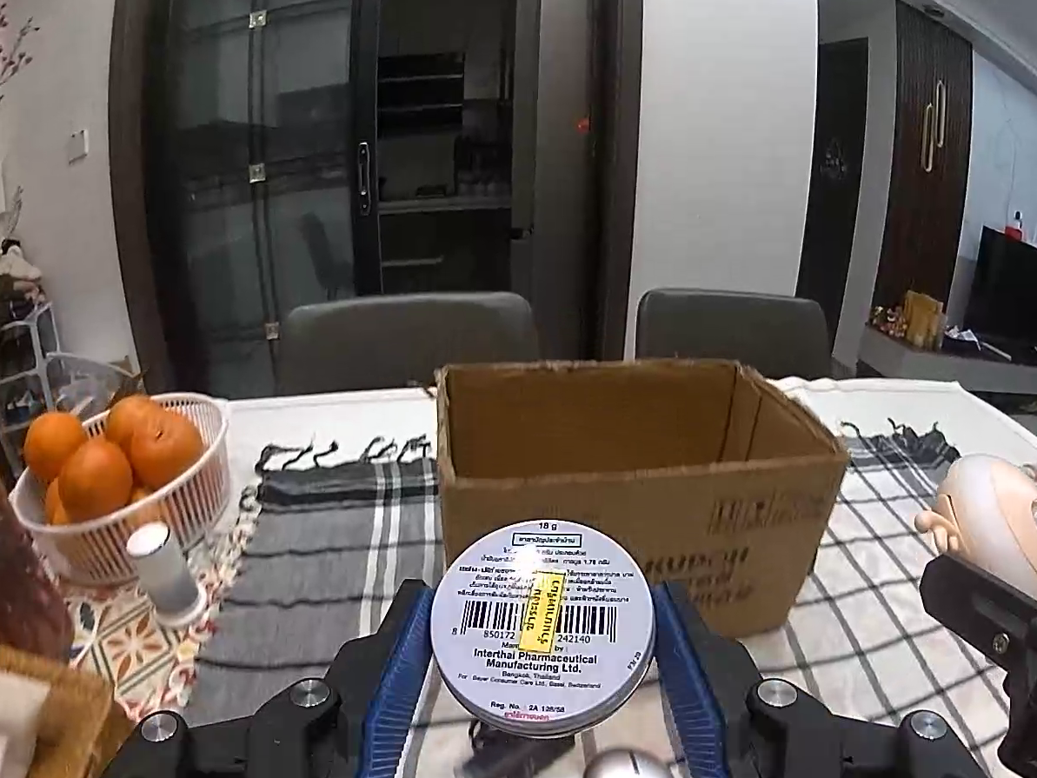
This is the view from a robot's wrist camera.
Taking the small white cylinder as reference, the round silver balm tin at pixel <545, 613> appears on the right side in the photo.
compared to the cardboard box at pixel <714, 475>, the small white cylinder is more to the left in this shot.
the depth move for the cardboard box at pixel <714, 475> to reach the round silver balm tin at pixel <545, 613>, relative to the camera, is closer
toward the small white cylinder, the camera-relative depth direction for the round silver balm tin at pixel <545, 613>: farther
the on-screen vertical direction for getting the round silver balm tin at pixel <545, 613> to the cardboard box at pixel <714, 475> is up
